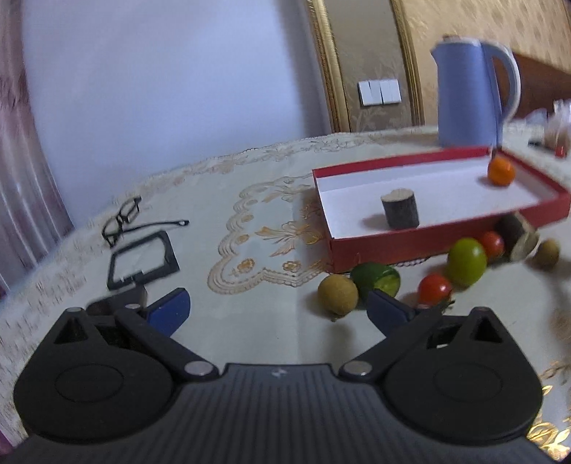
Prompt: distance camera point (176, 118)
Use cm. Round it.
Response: ~89 cm

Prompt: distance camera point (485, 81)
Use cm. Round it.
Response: ~35 cm

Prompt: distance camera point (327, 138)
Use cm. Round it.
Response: ~69 cm

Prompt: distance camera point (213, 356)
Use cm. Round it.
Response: ~17 cm

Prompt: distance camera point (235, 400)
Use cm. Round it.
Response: ~5 cm

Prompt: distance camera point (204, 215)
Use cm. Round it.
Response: ~39 cm

